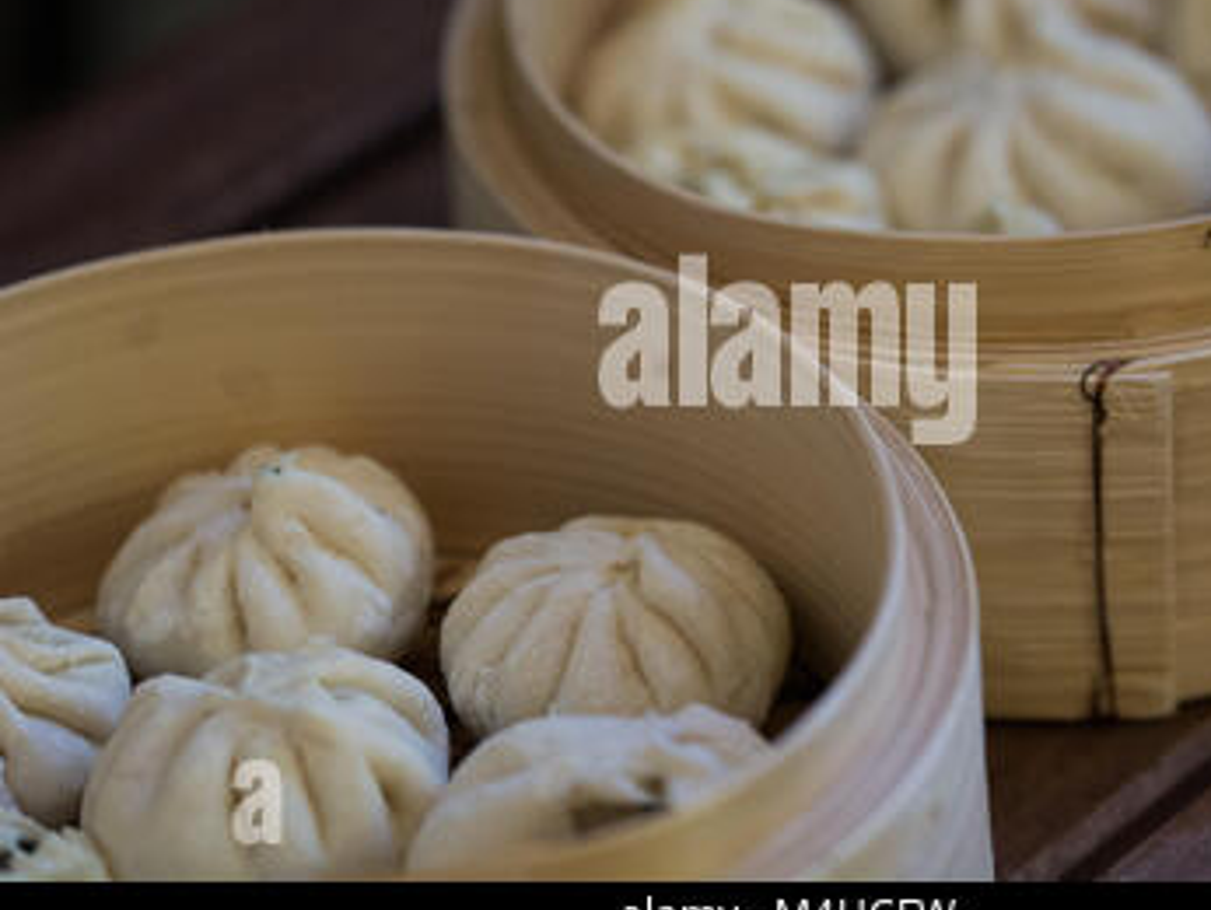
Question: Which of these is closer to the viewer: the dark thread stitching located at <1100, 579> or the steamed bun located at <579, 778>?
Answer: The steamed bun.

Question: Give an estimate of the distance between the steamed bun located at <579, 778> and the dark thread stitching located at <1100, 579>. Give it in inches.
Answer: 5.9 in.

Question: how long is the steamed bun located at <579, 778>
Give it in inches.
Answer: 2.2 in.

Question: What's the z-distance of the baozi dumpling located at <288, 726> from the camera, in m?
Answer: 0.607 m.

